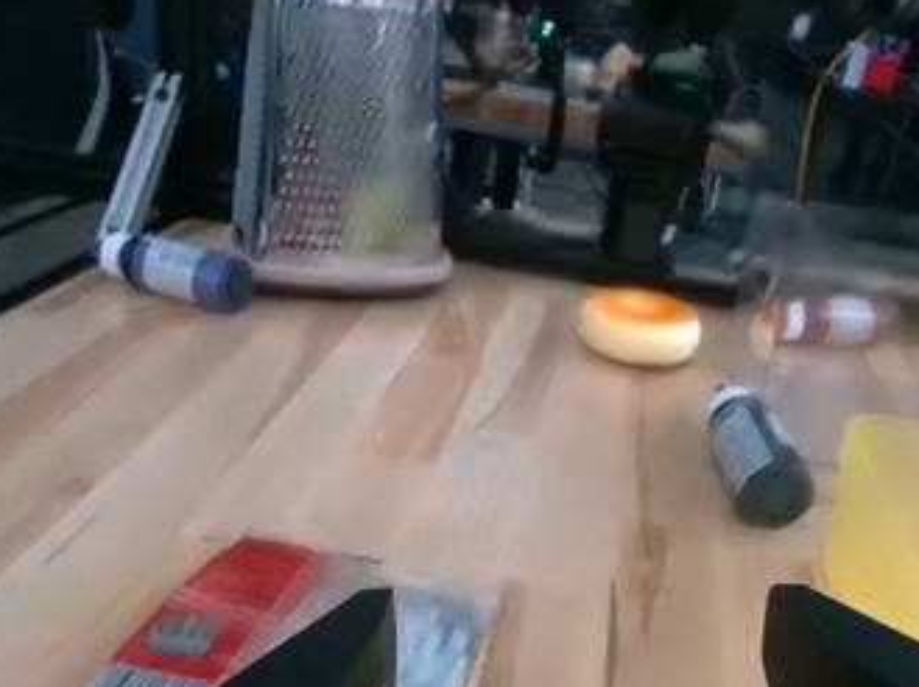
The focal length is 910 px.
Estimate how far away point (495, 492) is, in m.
0.422
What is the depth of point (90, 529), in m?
0.357
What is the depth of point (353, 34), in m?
0.559
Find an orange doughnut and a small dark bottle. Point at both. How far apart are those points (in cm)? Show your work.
Orange doughnut: at (641, 325), depth ≈ 57.7 cm
Small dark bottle: at (763, 473), depth ≈ 41.5 cm
Gap across the image ≈ 10.1 cm
Depth gap = 57.7 - 41.5 = 16.2 cm
Total distance = √(gap across the image² + depth gap²) = √(10.1² + 16.2²) = 19.1 cm
